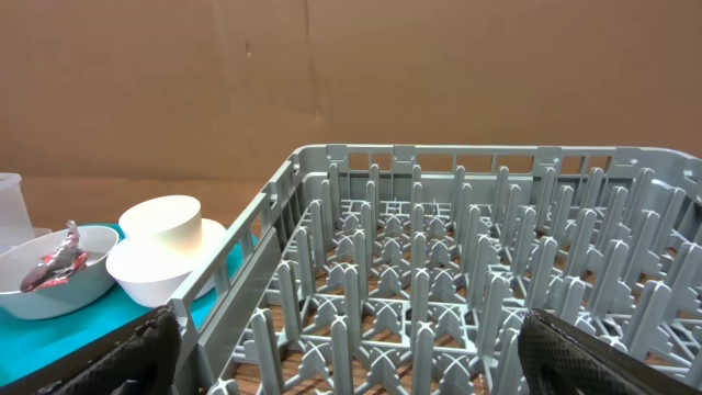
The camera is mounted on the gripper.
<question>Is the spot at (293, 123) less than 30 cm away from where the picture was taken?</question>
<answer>No</answer>
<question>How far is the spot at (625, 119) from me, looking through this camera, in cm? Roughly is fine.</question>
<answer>53</answer>
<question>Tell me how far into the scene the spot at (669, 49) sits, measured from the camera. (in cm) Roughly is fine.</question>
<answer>49</answer>
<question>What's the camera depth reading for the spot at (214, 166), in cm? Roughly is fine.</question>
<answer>67</answer>
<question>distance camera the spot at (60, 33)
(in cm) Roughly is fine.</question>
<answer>61</answer>
